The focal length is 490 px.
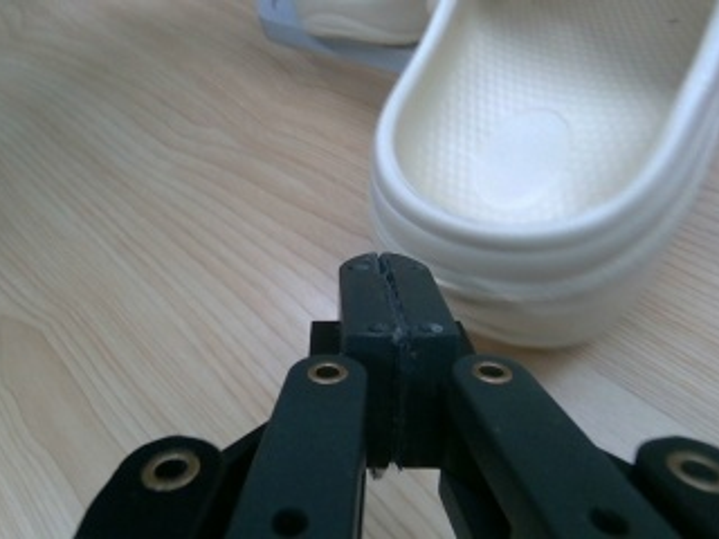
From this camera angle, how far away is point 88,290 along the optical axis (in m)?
0.205

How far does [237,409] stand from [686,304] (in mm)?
150

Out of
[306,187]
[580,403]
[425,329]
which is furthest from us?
[306,187]

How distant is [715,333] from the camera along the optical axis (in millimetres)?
151

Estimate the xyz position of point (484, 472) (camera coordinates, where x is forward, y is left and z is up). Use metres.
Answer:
(0.060, -0.015, -0.025)

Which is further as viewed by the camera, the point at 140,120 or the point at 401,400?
the point at 140,120

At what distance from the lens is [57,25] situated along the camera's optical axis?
1.102ft

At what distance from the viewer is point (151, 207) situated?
22.3cm

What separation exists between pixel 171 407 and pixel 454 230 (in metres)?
0.117

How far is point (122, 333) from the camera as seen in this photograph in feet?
0.624

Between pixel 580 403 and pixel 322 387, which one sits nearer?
pixel 322 387

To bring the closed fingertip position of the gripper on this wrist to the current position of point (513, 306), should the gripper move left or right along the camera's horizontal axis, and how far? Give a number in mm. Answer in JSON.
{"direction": "right", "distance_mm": 37}

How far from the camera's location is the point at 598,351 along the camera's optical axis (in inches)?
6.09

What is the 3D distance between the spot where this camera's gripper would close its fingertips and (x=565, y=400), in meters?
0.075

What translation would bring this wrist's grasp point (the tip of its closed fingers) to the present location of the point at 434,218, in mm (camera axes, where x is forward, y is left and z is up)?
(1, -13, 18)

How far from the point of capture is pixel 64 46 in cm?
31.9

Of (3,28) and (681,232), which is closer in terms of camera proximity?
(681,232)

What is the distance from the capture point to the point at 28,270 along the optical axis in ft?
0.712

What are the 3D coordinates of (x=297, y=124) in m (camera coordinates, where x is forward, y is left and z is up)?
(0.235, 0.030, 0.070)

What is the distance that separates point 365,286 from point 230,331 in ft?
0.356

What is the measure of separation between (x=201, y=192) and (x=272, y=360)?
9.5cm

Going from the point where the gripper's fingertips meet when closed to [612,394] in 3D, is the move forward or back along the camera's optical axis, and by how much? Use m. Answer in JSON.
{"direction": "forward", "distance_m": 0.035}

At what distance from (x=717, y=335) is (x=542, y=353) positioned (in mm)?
51

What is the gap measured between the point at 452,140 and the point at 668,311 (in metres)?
0.087

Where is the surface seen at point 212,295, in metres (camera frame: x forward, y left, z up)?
(0.192, 0.058, -0.010)

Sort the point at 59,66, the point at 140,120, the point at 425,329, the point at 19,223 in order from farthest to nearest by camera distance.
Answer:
1. the point at 59,66
2. the point at 140,120
3. the point at 19,223
4. the point at 425,329

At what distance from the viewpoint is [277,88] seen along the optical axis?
25.2 centimetres
